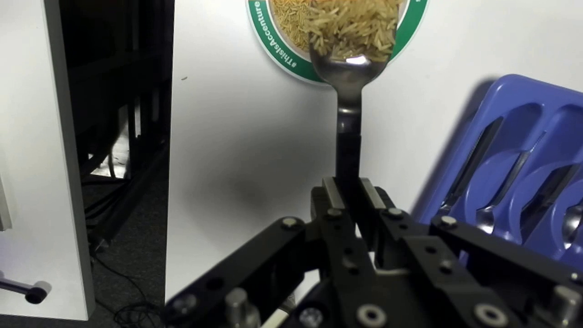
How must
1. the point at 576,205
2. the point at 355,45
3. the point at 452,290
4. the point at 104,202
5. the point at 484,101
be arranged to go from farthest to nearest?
the point at 104,202 > the point at 576,205 > the point at 484,101 > the point at 355,45 > the point at 452,290

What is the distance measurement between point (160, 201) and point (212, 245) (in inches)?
39.25

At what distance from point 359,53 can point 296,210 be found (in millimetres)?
307

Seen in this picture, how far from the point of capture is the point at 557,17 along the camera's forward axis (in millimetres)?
332

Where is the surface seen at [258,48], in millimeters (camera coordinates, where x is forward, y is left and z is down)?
(338, 31, -124)

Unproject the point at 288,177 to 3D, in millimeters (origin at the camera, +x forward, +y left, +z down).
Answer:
(408, -2, 19)

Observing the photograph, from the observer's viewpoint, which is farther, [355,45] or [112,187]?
[112,187]

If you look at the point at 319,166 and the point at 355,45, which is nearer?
the point at 355,45

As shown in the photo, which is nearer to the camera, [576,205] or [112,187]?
[576,205]

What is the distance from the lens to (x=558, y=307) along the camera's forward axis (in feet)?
0.27

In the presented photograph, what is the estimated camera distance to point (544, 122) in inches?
13.14

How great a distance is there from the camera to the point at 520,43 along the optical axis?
13.47 inches

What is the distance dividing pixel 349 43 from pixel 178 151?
294mm

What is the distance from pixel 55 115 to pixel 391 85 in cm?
37.9

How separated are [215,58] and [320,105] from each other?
129 millimetres

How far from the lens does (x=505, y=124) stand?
371mm

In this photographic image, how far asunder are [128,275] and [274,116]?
148.9 centimetres

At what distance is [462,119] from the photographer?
0.38 meters

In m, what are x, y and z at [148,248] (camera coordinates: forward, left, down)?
(1.445, 0.639, 0.392)

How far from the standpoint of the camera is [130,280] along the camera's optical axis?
4.995 ft

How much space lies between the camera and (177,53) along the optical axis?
1.106 ft

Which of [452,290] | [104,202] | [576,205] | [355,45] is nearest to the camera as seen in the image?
[452,290]

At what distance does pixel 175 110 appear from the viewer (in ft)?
1.20
